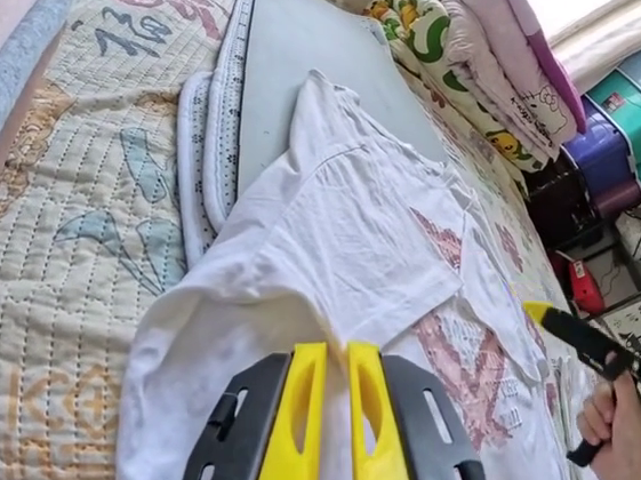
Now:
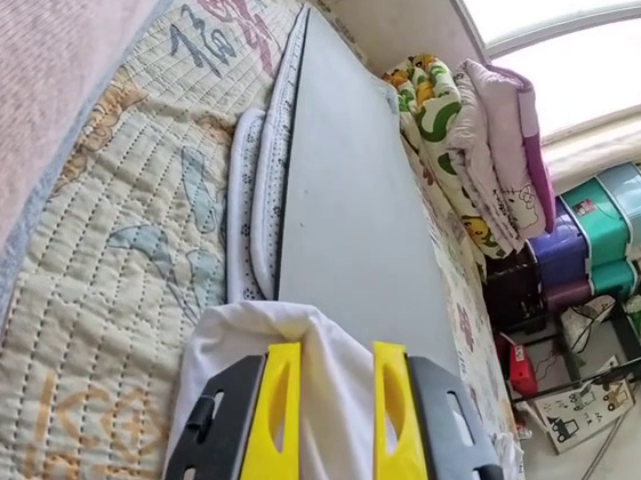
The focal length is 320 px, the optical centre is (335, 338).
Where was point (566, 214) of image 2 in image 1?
[596, 112]
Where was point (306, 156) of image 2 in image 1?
[265, 99]
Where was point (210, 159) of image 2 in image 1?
[155, 132]
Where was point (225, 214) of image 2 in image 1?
[176, 178]
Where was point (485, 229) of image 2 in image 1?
[513, 142]
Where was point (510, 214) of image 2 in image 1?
[536, 120]
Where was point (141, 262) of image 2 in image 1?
[91, 247]
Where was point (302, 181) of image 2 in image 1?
[260, 124]
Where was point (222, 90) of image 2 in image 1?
[161, 67]
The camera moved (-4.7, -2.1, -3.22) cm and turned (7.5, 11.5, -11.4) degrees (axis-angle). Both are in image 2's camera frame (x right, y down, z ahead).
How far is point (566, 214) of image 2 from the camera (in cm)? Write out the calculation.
Same point in image 1: (596, 112)
Lens distortion: too large to triangulate
Depth ≈ 158.2 cm
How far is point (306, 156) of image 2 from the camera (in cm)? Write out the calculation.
Same point in image 1: (265, 99)
Lens distortion: too large to triangulate
Depth ≈ 29.8 cm
